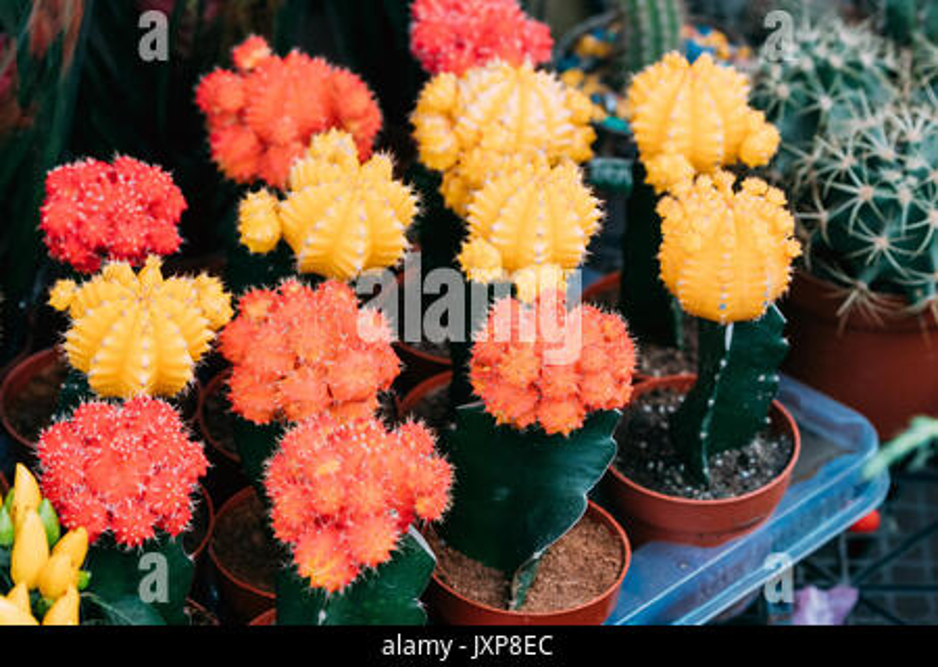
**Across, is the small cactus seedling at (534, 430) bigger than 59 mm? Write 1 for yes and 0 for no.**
0

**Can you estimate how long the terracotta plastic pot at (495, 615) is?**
approximately 57 mm

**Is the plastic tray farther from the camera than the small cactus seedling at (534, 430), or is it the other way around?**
the plastic tray

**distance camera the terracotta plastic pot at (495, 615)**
approximately 482 mm

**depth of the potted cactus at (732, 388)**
approximately 528 mm

